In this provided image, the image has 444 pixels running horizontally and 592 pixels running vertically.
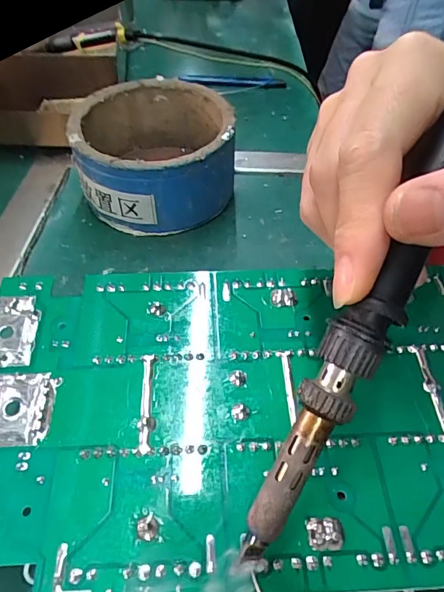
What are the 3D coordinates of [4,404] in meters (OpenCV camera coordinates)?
(-0.089, 0.044, 0.182)

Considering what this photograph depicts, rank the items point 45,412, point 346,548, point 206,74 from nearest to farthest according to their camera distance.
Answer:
point 346,548 → point 45,412 → point 206,74

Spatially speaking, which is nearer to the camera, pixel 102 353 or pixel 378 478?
pixel 378 478

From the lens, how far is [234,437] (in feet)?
0.577

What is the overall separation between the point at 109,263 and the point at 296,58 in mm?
578

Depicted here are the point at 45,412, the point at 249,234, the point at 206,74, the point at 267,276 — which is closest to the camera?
the point at 45,412

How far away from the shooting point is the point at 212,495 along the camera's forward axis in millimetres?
164

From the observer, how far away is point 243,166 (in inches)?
15.64

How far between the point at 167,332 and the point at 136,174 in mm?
137

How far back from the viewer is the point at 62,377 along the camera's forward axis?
0.190m

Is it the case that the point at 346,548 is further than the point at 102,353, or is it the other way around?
the point at 102,353

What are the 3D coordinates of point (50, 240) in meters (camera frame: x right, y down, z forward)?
(-0.127, -0.042, 0.330)

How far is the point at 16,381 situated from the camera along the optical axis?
0.188 metres

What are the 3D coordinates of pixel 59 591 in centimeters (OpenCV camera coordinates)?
(-5.3, 9.6, 14.4)

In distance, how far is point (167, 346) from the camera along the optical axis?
19.9 cm

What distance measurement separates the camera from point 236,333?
0.669 feet

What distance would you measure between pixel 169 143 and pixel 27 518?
1.075ft

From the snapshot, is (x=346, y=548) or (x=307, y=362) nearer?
(x=346, y=548)

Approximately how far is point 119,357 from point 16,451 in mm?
53

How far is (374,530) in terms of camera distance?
0.514ft

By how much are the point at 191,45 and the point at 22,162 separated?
20.0 centimetres

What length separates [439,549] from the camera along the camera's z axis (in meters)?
0.154
